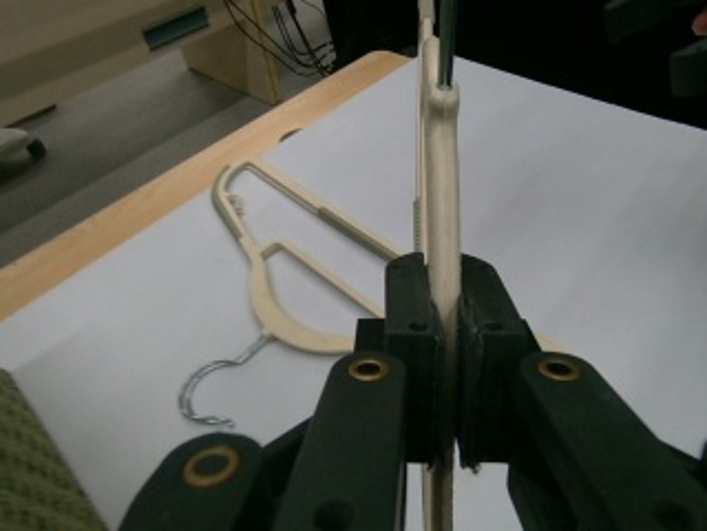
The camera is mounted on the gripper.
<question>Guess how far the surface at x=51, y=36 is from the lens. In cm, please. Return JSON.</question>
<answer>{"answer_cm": 125.0}</answer>
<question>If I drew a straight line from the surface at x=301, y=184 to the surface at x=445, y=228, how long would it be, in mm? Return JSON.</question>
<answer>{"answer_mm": 416}</answer>
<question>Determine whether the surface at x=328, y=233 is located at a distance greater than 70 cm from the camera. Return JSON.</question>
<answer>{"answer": false}</answer>
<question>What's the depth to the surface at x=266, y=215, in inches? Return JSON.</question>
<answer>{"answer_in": 18.9}</answer>
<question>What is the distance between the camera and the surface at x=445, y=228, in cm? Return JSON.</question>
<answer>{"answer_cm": 9.0}</answer>
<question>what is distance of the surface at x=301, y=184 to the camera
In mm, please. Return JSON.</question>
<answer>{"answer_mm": 493}</answer>
